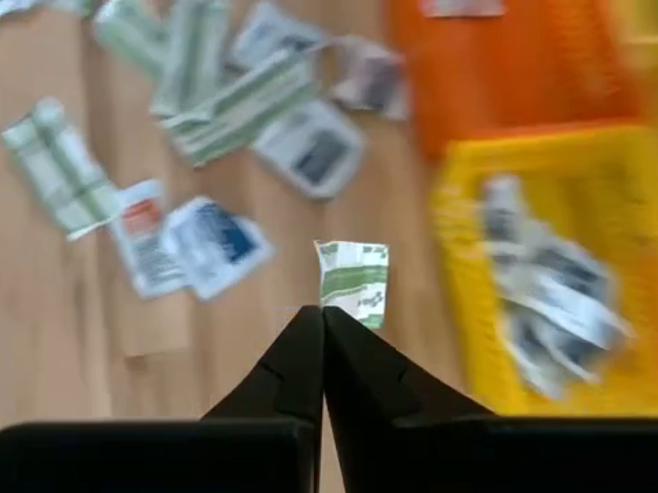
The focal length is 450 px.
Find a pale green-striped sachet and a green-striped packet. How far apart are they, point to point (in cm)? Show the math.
Pale green-striped sachet: pixel (277, 86), depth ≈ 26.6 cm
Green-striped packet: pixel (73, 186), depth ≈ 24.1 cm
Offset in the image plane ≈ 12.8 cm
Depth offset = 26.6 − 24.1 = 2.5 cm
Straight-line distance = √(offset in the image plane² + depth offset²) = √(12.8² + 2.5²) = 13.0 cm
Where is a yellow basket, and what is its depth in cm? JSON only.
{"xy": [591, 171], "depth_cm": 26.1}
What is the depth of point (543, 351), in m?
0.242
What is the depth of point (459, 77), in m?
0.288
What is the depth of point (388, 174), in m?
0.273
